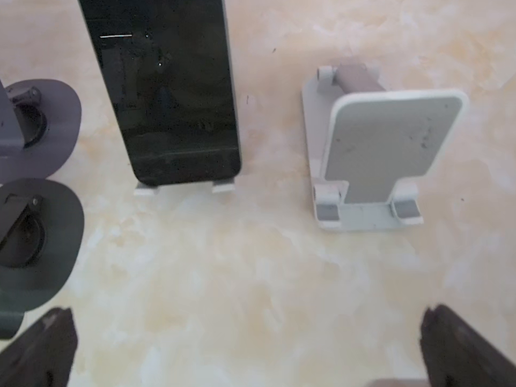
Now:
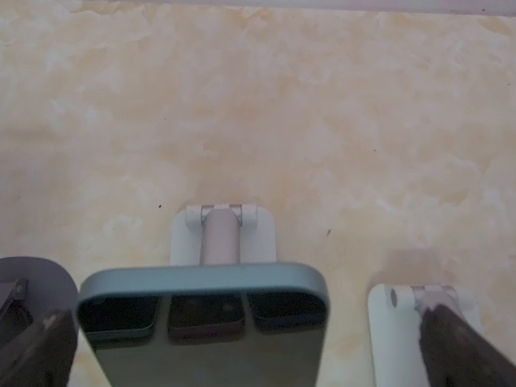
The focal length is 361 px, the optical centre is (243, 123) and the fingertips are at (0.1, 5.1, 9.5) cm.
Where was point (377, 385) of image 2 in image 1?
[307, 143]
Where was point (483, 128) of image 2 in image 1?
out of view
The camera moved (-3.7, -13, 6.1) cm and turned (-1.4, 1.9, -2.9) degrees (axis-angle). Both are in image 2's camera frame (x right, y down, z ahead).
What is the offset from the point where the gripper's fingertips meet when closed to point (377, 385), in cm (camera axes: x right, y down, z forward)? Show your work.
Match in image 1: (307, 143)
Lens distortion: small
Corrected for the turn = (307, 143) rotated by (1.4, -1.9, 2.9) degrees = (294, 137)
Shift in y = 137 - 385 = -248 px
Pixels from centre = 137 - 123 = 14 px
Depth = (focal length * move down - pixels from centre * move ahead) / shift = (361 * (-13) - 14 * 6.1) / (-248) = (-4693 - 85.4) / (-248) = -4778.4 / (-248) = 19.3 cm
Right of the camera ≈ 7.2 cm
Down from the camera ≈ 13.1 cm
From the fingertips = (right, down, depth) - fingertips = (7.2, 13.1, 19.3) - (0.1, 5.1, 9.5) = (7.1, 8.0, 9.8) cm
Is that point where the fingertips would close? no
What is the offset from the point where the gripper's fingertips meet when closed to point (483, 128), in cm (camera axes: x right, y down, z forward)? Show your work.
Match in image 1: out of view, so can't triangulate
Depth ≈ 26.6 cm
Right of the camera = (x - centre x) * depth / focal length = (483 - 243) * 26.6 / 361 = 17.7 cm
Down from the camera = (y - centre y) * depth / focal length = (128 - 123) * 26.6 / 361 = 0.4 cm
From the fingertips = (right, down, depth) - fingertips = (17.7, 0.4, 26.6) - (0.1, 5.1, 9.5) = (17.6, -4.7, 17.1) cm
Is that point where the fingertips would close? no
